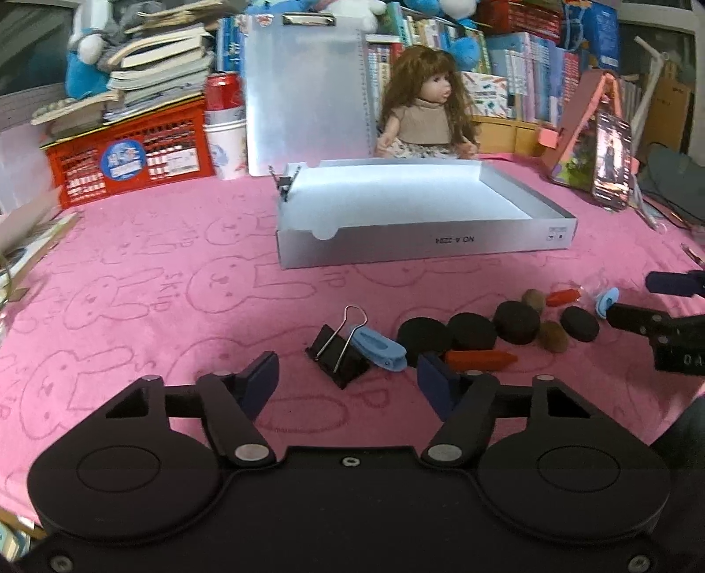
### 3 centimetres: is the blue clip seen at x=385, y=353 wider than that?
No

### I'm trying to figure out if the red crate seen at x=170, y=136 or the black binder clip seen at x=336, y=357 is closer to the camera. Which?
The black binder clip

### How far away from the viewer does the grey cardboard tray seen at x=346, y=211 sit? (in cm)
35.7 centimetres

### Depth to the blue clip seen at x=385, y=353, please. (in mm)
175 millimetres

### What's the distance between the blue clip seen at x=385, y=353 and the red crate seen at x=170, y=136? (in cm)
55.1 centimetres

